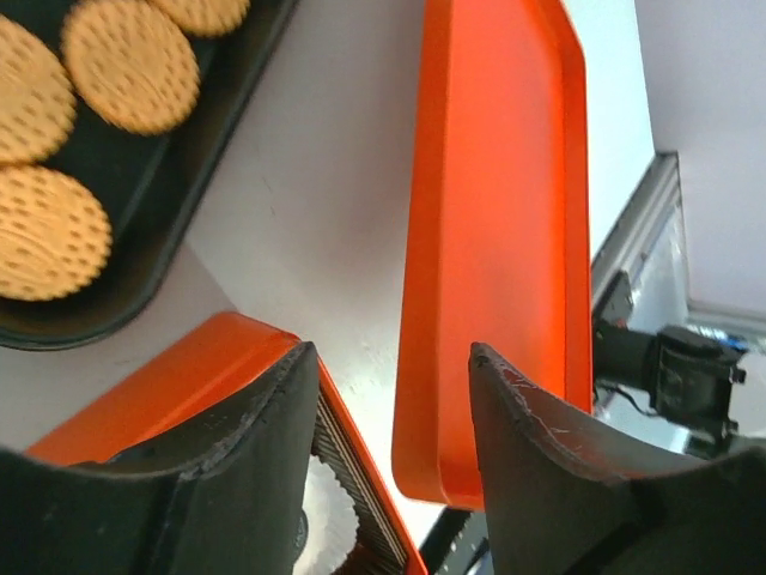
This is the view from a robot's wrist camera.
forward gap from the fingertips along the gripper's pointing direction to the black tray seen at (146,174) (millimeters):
92
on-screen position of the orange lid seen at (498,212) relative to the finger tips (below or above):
above
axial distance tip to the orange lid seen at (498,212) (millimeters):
123
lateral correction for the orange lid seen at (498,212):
right
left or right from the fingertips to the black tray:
left
